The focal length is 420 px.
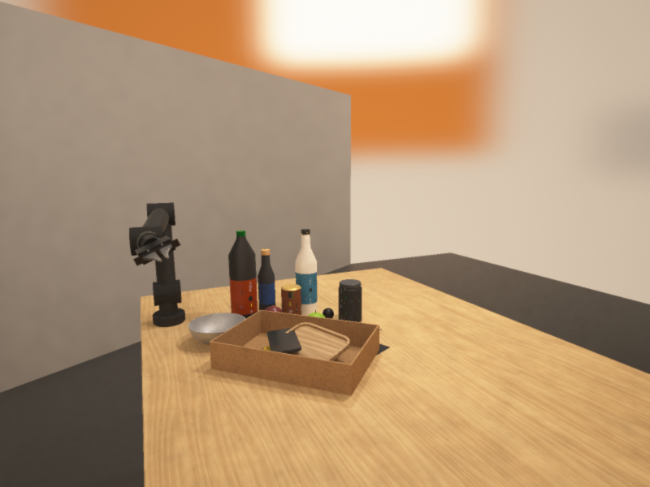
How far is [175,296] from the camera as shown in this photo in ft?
4.525

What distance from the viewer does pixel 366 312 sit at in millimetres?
1500

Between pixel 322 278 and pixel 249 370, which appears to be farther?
pixel 322 278

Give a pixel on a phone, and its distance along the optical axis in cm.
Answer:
(283,341), 110.7 cm

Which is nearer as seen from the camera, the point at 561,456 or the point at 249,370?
the point at 561,456

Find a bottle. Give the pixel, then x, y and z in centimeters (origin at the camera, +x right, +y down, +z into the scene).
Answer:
(243, 277), at (-26.3, 10.9, 134.4)

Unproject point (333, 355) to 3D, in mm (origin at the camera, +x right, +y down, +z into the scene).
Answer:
(21, 278, 1038)

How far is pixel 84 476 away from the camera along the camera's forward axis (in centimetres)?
201.7

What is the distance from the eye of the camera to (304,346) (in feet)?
3.631

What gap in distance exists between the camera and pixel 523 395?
3.085ft

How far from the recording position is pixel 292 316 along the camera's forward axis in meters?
1.264

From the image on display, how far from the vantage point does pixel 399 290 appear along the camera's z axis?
1.755 m

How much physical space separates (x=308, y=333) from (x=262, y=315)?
207 mm

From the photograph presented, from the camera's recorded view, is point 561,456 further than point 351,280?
No

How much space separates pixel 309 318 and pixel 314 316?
0.174 feet

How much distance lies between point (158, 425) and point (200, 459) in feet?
0.501

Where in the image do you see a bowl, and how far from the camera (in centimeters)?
(213, 325), 131.7 centimeters

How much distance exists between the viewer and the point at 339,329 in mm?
1214

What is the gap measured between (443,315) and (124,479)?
1.711 meters

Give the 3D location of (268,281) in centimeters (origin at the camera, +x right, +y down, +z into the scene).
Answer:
(-19.7, 13.2, 145.4)

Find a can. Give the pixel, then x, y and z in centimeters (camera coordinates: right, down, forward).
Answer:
[291, 299], at (-11.0, 18.2, 136.7)
